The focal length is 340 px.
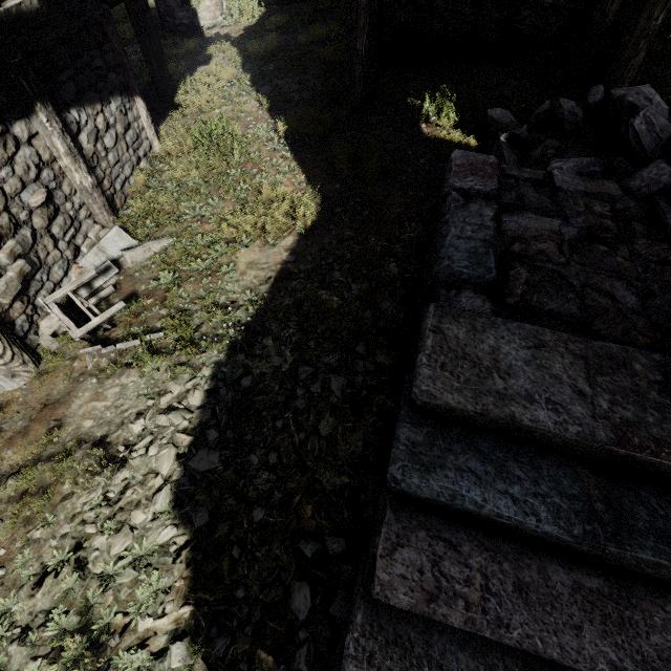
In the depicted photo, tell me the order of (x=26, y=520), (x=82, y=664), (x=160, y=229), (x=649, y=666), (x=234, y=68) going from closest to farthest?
(x=649, y=666), (x=82, y=664), (x=26, y=520), (x=160, y=229), (x=234, y=68)

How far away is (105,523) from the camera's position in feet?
9.75

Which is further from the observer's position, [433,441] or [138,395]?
[138,395]

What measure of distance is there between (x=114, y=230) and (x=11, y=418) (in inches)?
107

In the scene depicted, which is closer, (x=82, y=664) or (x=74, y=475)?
(x=82, y=664)

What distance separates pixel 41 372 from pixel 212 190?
3.73 m

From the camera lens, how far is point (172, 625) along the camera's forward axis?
2.60 metres

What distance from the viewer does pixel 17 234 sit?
3.76 meters

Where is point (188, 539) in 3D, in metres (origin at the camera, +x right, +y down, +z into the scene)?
(-1.28, 1.77, 2.91)

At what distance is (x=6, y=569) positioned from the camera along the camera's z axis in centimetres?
286

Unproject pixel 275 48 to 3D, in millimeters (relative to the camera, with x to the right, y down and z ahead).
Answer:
(-1592, -7572, 8859)

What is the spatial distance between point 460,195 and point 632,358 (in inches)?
86.0

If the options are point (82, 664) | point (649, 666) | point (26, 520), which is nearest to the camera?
point (649, 666)

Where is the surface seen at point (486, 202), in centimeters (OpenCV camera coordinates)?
(160, -140, 353)

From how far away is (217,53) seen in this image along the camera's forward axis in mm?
9273

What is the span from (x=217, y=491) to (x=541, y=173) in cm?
494

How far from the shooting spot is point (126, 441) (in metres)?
3.42

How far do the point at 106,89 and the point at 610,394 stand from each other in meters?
7.37

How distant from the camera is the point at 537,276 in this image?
9.53ft

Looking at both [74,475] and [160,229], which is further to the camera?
[160,229]

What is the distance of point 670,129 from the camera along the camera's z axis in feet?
13.5

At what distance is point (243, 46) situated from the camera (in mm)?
9484

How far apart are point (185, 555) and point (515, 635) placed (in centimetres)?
249
